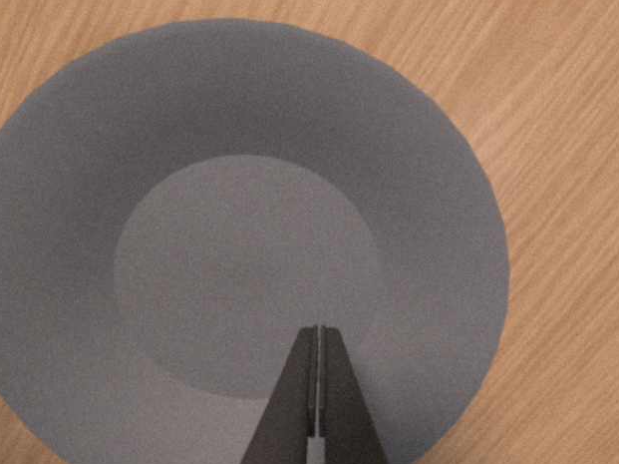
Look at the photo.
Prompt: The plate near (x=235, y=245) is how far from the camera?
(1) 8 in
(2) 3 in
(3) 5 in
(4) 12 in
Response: (3) 5 in

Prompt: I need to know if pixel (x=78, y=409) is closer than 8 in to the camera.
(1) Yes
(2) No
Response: (1) Yes

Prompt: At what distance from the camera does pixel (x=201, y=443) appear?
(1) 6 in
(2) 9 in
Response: (1) 6 in

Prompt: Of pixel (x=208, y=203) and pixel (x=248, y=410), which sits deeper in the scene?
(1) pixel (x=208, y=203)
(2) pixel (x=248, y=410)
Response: (2) pixel (x=248, y=410)

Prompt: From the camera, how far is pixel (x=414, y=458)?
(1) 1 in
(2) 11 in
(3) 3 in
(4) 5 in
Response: (4) 5 in

